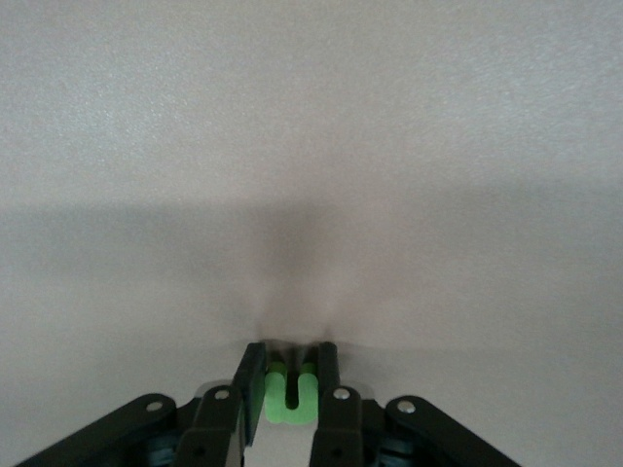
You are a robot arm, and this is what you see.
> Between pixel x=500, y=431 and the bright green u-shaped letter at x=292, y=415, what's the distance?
Just about 90 millimeters.
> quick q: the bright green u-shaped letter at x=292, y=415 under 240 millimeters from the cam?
yes
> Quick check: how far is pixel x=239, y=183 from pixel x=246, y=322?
Looks like 58 millimeters.
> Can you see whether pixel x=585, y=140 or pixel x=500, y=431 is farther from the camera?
Pixel x=500, y=431 is farther.
